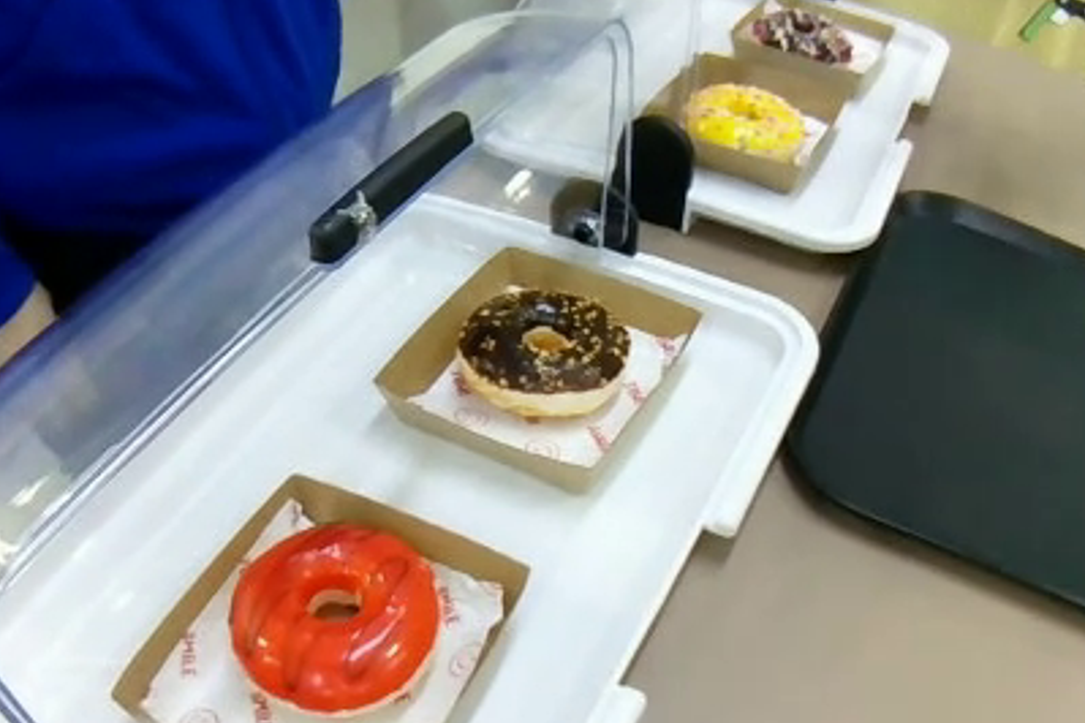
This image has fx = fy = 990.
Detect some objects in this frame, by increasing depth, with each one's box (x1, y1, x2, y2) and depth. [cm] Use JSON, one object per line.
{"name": "red glazed donut", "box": [231, 525, 441, 715], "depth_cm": 42.4}
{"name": "chocolate donut", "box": [457, 288, 631, 419], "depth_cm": 52.9}
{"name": "brown cardboard box", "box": [375, 247, 702, 492], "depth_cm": 53.9}
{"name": "yellow donut", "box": [685, 84, 808, 160], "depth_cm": 68.5}
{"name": "brown cardboard box", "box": [644, 52, 851, 193], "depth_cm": 76.4}
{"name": "chocolate donut", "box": [751, 8, 854, 65], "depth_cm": 80.0}

